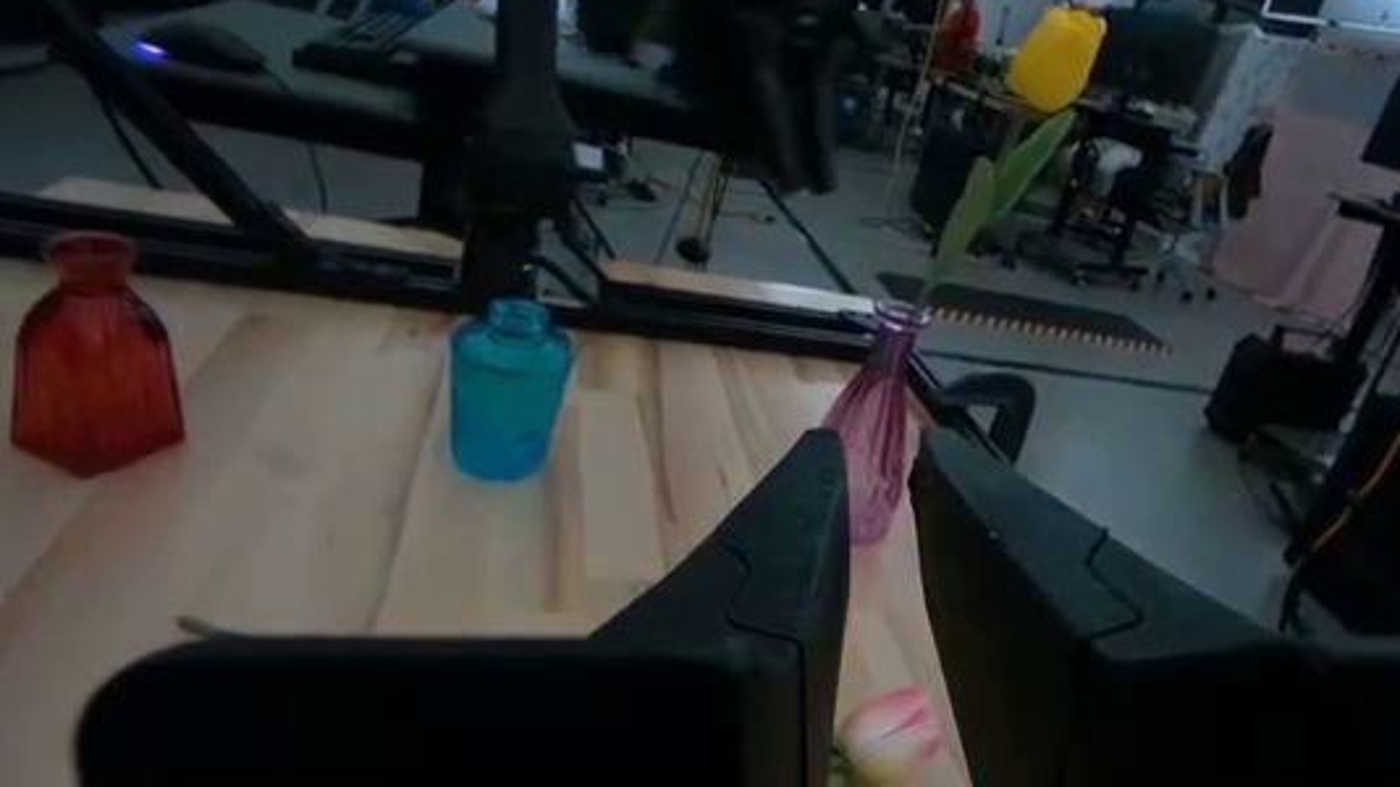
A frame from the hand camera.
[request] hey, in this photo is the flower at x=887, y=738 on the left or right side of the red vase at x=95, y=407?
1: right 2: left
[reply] 1
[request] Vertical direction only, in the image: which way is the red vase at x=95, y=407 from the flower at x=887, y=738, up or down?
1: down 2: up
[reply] 2
